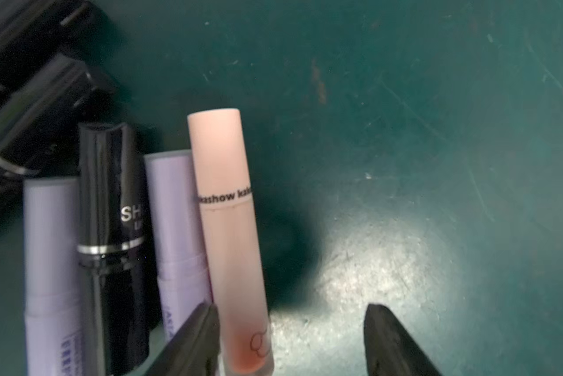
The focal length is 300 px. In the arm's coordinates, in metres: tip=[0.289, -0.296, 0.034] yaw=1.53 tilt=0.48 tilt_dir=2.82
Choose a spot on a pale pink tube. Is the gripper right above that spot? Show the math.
Pale pink tube: at (229, 247)
Going straight down, the gripper lands at: (283, 284)
Error right in the image ≈ -0.021 m
Error up in the image ≈ 0.019 m
Image right, in the arm's axes = (cos(yaw), sin(yaw)) = (cos(1.53), sin(1.53)) = (0.041, 0.999)
Image up, in the arm's axes = (-sin(yaw), cos(yaw)) = (-0.999, 0.041)
Move = error right × image right + error up × image up = -0.021 × (0.041, 0.999) + 0.019 × (-0.999, 0.041) = (-0.020, -0.020) m
New position = tip + move = (0.289, -0.296) + (-0.020, -0.020) = (0.269, -0.316) m
Length of the move = √((-0.020)² + (-0.020)²) = 0.028 m
Lined up (within 0.02 m)? 0.028 ≥ 0.02, so no
